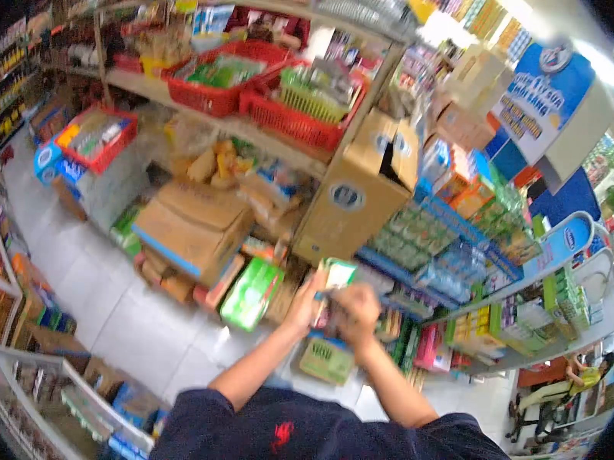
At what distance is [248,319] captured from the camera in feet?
2.699

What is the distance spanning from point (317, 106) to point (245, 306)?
2.387ft

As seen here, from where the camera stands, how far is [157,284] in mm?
886

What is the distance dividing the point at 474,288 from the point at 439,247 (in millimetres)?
563

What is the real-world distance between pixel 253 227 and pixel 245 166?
0.256 m

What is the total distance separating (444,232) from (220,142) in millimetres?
932

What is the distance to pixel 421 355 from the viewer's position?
98.0cm

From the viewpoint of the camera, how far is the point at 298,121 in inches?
24.03

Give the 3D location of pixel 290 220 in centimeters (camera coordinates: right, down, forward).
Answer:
(-6.3, -3.5, 87.9)

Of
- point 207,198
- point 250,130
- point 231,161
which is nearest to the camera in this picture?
point 250,130

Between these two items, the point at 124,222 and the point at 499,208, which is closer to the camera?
the point at 499,208

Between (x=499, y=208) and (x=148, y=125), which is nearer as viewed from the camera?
(x=499, y=208)

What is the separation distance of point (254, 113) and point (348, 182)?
1.149 ft

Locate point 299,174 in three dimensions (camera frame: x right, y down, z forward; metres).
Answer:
(-0.026, -0.191, 0.801)

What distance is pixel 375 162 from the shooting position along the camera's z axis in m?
0.488

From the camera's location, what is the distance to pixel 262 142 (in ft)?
1.952

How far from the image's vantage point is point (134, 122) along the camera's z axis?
0.736 metres

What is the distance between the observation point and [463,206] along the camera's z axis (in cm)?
42.7

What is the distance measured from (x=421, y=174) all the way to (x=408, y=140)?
0.391 feet

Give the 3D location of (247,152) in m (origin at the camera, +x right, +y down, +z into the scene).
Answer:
(-0.254, -0.335, 0.959)

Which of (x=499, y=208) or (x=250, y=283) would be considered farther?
(x=250, y=283)

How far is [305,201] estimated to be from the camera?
0.831 metres

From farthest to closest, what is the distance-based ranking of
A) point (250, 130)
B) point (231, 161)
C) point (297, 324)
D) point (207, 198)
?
point (231, 161) > point (207, 198) > point (250, 130) > point (297, 324)
